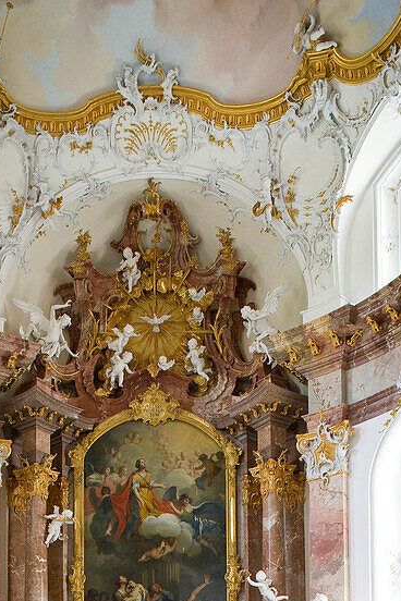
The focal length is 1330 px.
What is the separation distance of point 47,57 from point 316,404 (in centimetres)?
688

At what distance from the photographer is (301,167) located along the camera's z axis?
21523 millimetres

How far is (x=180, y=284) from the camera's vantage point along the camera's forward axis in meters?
22.8

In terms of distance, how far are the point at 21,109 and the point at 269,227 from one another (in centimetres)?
443

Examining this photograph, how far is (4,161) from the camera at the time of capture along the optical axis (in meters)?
21.5

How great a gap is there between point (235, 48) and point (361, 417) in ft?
19.8

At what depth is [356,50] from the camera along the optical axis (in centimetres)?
2028

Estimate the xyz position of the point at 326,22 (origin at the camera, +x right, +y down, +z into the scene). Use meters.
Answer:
(1.86, -4.12, 20.31)

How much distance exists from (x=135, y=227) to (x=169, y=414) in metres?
3.24

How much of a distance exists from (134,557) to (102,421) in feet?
7.83

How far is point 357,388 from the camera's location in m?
20.7

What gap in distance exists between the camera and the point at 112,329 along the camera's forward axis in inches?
894

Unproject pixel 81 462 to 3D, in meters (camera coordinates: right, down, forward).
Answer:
(-1.99, 2.70, 22.10)

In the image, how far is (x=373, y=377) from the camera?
20380mm

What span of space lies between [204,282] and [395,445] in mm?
4687

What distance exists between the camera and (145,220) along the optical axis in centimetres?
2299

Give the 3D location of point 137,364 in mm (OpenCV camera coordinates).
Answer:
(-1071, 1089, 22820)

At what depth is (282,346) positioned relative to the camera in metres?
21.3
